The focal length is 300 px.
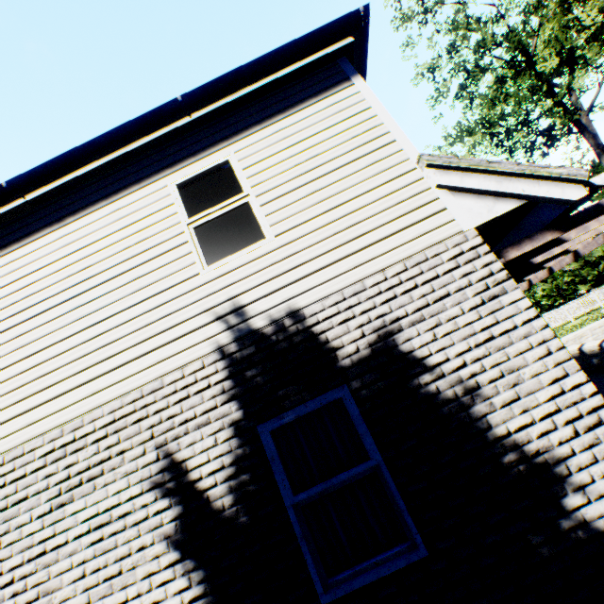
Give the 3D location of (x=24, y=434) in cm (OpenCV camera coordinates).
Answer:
(-324, 155, 353)

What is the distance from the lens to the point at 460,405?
2.95 m

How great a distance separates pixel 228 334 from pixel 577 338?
14.4m

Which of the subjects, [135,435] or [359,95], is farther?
[359,95]

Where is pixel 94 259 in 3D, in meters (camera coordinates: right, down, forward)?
(-2.81, -0.58, 4.09)

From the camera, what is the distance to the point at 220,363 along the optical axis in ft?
11.2

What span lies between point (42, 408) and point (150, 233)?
2.47m

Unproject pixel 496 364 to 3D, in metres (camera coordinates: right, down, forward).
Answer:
(1.94, 0.62, 3.01)

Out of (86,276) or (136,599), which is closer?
(136,599)

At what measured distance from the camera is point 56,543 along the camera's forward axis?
10.3 feet

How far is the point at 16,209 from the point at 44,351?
7.44 feet

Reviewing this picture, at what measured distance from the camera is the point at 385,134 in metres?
3.98

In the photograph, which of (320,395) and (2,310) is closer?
(320,395)

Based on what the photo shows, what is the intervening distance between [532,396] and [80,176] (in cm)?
625

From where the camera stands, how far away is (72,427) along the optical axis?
3463mm

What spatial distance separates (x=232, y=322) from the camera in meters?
3.54

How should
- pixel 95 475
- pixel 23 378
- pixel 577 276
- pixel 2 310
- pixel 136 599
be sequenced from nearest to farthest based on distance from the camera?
pixel 136 599 → pixel 95 475 → pixel 23 378 → pixel 2 310 → pixel 577 276

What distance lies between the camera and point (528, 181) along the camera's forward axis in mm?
3395

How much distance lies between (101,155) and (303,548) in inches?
212

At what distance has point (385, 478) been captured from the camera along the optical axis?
114 inches

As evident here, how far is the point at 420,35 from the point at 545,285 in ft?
118

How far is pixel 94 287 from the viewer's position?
13.0ft

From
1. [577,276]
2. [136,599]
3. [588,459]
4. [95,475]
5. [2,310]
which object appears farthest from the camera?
[577,276]
